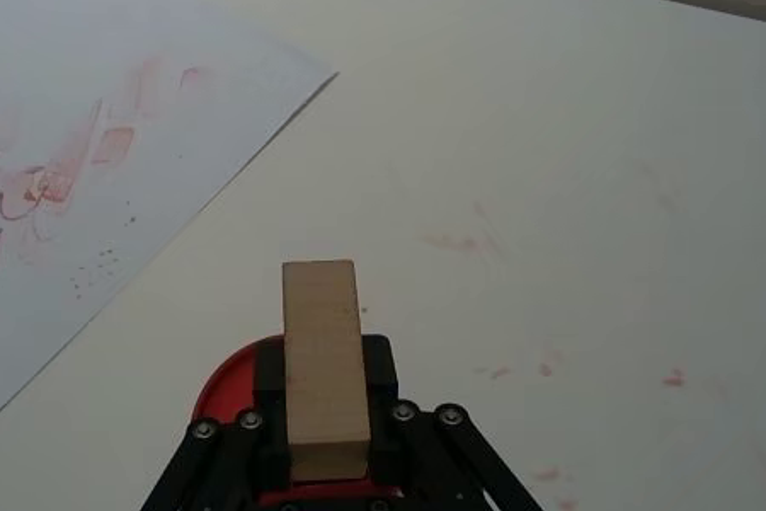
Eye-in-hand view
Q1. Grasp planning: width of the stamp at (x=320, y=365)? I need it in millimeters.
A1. about 18 millimeters

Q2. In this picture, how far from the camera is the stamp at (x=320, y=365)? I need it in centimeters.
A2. about 15.2 centimeters

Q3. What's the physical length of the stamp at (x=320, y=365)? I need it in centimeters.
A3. about 5.0 centimeters

